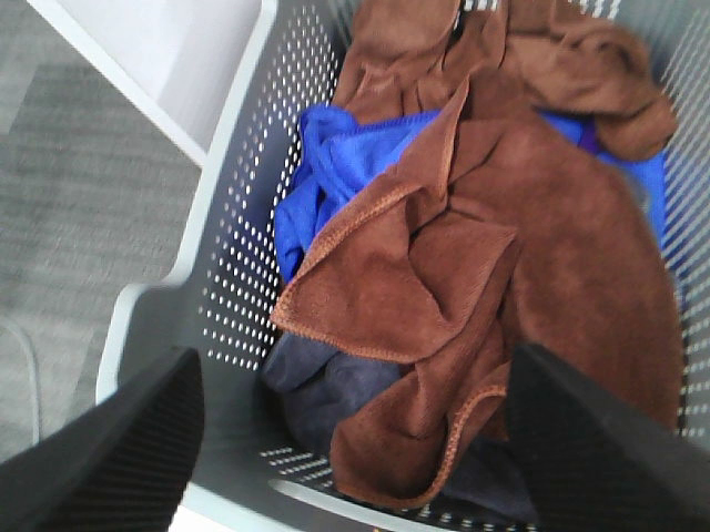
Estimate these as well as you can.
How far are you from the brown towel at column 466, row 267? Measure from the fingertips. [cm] 17.6cm.
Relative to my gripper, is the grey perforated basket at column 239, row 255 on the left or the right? Left.
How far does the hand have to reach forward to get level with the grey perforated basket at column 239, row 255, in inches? 8.5in.
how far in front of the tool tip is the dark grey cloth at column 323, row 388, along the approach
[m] 0.184m.
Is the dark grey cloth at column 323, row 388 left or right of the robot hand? Left.
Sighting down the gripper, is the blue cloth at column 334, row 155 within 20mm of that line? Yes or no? Yes.
